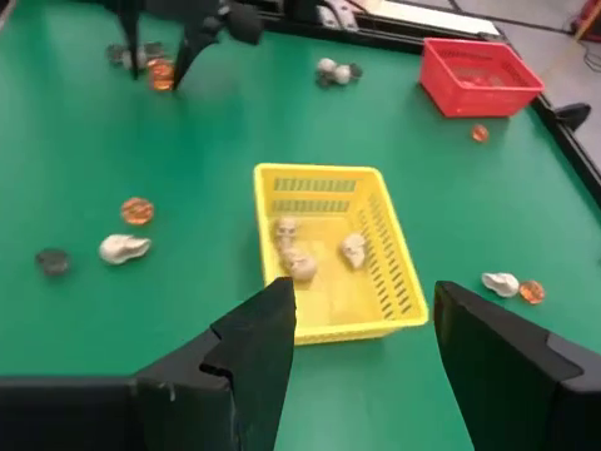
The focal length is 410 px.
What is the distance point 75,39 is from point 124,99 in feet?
0.412

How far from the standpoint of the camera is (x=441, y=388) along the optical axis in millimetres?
322

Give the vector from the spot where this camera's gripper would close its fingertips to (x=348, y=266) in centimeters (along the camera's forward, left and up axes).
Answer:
(26.0, -2.6, -1.8)

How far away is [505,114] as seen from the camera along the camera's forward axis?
57.6 cm

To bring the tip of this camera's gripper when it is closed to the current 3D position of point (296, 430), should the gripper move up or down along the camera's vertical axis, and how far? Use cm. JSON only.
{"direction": "down", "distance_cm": 12.5}

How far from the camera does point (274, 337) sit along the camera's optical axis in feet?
0.273

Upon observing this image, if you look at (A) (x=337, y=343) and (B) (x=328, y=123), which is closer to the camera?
(A) (x=337, y=343)

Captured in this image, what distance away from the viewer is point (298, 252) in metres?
0.353

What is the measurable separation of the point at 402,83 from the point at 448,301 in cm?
56.2

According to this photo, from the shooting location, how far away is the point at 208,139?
0.438 m

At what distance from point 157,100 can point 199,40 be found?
0.094 metres

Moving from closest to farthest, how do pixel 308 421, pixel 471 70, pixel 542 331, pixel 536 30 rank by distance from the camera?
1. pixel 542 331
2. pixel 308 421
3. pixel 471 70
4. pixel 536 30

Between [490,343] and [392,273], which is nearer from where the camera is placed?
[490,343]

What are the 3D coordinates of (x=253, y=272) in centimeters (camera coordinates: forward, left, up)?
(35.1, 3.9, -4.0)

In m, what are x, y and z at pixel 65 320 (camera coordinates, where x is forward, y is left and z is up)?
(0.298, 0.166, -0.067)

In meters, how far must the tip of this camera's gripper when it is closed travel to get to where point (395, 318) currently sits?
0.226

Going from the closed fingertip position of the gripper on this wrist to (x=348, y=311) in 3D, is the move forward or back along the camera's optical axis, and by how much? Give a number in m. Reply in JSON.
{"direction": "forward", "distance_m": 0.232}

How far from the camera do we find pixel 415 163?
0.481 meters

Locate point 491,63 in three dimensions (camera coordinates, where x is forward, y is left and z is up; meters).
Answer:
(0.618, -0.301, 0.255)

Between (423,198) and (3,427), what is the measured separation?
17.48 inches

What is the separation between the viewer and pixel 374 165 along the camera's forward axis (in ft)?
1.520

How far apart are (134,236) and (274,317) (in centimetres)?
29.8

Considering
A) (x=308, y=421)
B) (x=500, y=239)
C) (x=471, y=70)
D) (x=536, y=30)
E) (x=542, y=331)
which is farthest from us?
(x=536, y=30)

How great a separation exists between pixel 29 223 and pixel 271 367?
1.099 feet

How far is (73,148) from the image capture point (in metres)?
0.396

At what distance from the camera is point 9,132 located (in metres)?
0.394

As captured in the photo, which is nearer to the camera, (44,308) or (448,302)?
(448,302)
